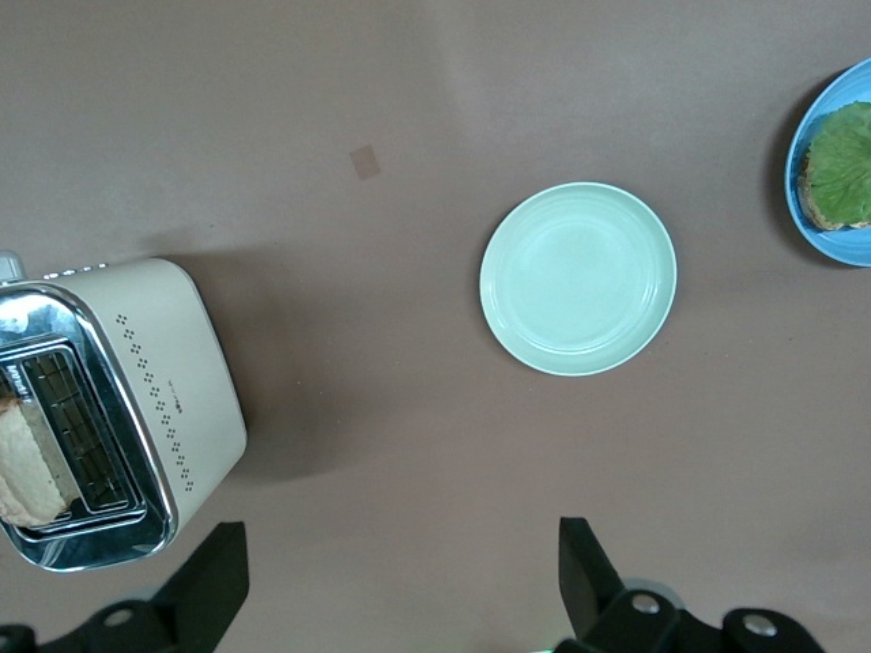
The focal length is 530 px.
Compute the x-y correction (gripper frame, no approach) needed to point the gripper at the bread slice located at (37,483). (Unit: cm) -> Shift 30.9 centimetres left and 7.9 centimetres down.
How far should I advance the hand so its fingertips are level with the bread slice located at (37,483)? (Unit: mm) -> About 243 millimetres.
